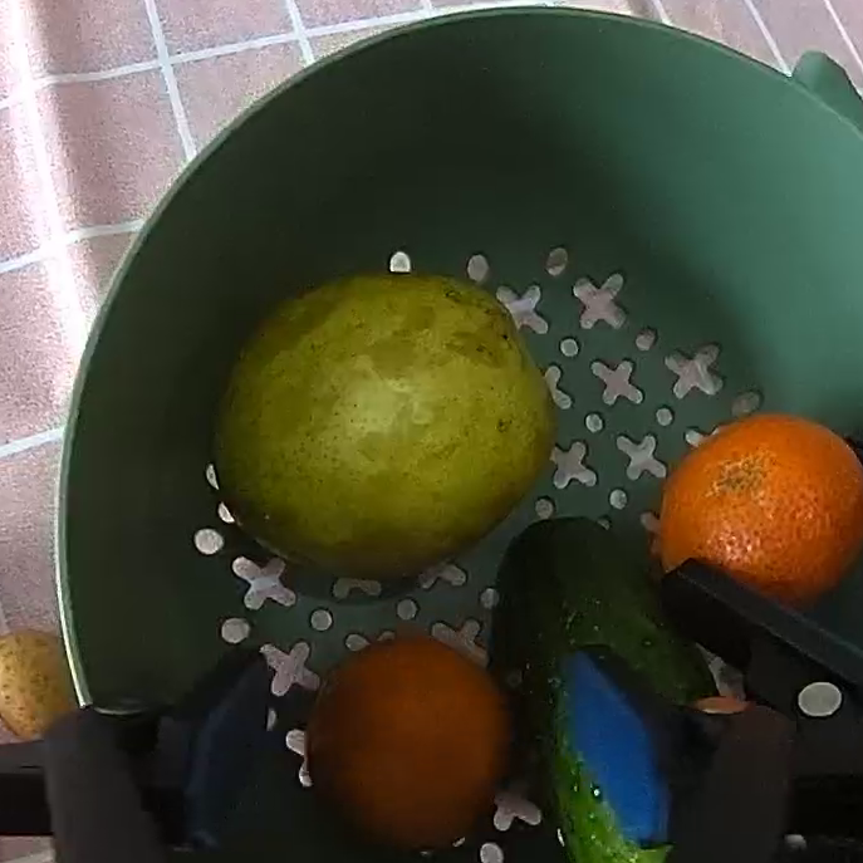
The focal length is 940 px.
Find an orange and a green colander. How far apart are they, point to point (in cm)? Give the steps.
Orange: pixel (410, 740), depth: about 17.1 cm
Green colander: pixel (680, 109), depth: about 18.7 cm
Difference in the image plane: about 14.0 cm
Depth difference = 18.7 - 17.1 = 1.6 cm
Total distance = sqrt(difference in the image plane^2 + depth difference^2) = sqrt(14.0^2 + 1.6^2) = 14.1 cm
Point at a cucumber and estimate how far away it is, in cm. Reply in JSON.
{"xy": [574, 616], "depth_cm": 18.7}
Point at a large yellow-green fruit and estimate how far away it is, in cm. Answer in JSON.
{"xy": [385, 423], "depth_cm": 16.6}
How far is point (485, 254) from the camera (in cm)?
22.3
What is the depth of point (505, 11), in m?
0.162
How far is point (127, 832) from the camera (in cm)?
7.4
